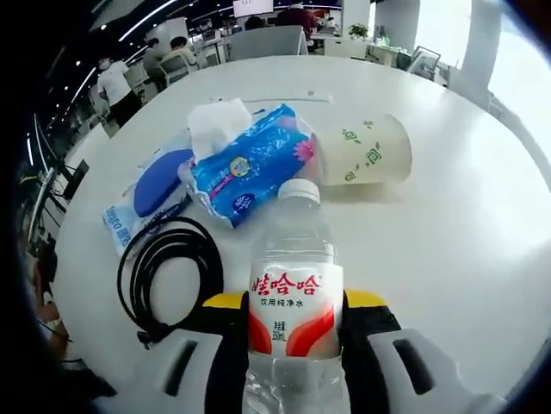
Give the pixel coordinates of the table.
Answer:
[482,223]

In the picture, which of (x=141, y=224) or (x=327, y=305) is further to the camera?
(x=141, y=224)

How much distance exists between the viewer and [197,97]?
386 mm

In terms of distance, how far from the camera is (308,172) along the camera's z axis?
19.8 centimetres

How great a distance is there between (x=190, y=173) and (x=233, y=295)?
0.10m

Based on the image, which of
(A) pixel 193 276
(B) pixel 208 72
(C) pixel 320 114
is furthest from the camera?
(B) pixel 208 72

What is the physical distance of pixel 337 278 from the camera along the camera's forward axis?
0.09m

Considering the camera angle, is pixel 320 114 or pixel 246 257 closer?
pixel 246 257

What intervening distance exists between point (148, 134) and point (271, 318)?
46.8cm

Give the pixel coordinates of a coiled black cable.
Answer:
[164, 267]

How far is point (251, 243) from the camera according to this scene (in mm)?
158

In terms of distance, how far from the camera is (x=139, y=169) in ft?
0.70

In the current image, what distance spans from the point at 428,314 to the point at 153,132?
56.2 centimetres

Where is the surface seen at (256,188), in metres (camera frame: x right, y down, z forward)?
(-0.032, -0.021, 0.166)

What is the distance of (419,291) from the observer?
122mm

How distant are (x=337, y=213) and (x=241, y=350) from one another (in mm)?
140

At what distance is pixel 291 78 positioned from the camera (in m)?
0.39

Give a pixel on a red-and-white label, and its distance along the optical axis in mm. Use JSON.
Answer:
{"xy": [293, 293], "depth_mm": 79}

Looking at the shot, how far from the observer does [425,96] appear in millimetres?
375

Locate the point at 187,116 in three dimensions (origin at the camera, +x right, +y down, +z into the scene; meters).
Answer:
(-0.230, -0.210, 0.321)
